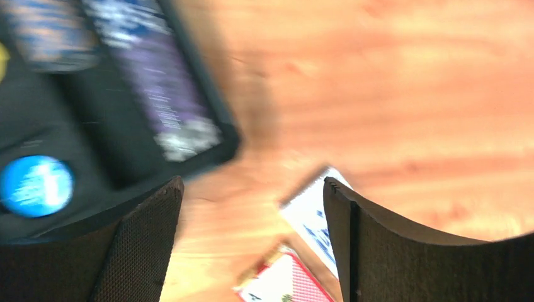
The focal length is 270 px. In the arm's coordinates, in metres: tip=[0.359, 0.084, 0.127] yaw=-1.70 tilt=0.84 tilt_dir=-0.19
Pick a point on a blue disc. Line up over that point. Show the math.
Blue disc: pixel (36, 177)
Where the gripper would land: (250, 166)
Error right in the image ≈ -0.169 m
Error up in the image ≈ -0.005 m
Image right, in the arm's axes = (cos(yaw), sin(yaw)) = (cos(-1.70), sin(-1.70)) = (-0.129, -0.992)
Image up, in the arm's axes = (-sin(yaw), cos(yaw)) = (0.992, -0.129)
Move = error right × image right + error up × image up = -0.169 × (-0.129, -0.992) + (-0.005) × (0.992, -0.129) = (0.017, 0.168) m
New position = tip + move = (0.359, 0.084) + (0.017, 0.168) = (0.376, 0.252) m
Length of the move = √(0.017² + 0.168²) = 0.169 m
Lined up before the move (within 0.02 m)? 0.169 ≥ 0.02, so no
